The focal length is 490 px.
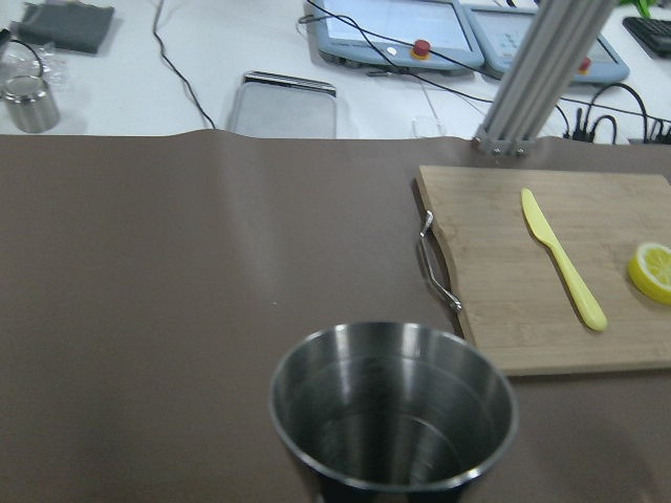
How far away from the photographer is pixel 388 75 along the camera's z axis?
933mm

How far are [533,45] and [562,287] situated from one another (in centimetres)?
26.8

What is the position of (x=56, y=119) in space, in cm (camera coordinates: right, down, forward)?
(-40.8, -19.6, 70.8)

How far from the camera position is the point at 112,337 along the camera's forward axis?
0.410 meters

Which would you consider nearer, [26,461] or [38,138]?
[26,461]

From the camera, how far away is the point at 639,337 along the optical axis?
46.9cm

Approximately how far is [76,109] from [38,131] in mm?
73

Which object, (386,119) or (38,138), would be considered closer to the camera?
(38,138)

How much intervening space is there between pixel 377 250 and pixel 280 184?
0.448ft

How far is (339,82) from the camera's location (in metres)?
0.901

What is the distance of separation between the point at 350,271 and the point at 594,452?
0.868 feet

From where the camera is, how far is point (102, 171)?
20.93 inches

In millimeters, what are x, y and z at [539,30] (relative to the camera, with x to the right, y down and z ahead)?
(220, -242, 526)

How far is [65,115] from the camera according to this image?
72.6 cm

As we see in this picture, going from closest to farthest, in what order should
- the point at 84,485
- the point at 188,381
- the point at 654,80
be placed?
the point at 84,485, the point at 188,381, the point at 654,80

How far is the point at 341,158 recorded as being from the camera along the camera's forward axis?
608 millimetres

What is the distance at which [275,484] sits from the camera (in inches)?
13.99

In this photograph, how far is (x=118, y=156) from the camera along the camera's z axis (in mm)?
550

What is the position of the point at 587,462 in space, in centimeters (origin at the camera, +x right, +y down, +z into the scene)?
(20.6, 17.1, 39.8)

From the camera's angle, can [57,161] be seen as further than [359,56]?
No

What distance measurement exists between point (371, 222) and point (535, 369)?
0.735 ft

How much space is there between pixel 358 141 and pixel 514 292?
279 mm

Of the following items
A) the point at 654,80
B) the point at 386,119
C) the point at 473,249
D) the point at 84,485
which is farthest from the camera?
the point at 654,80
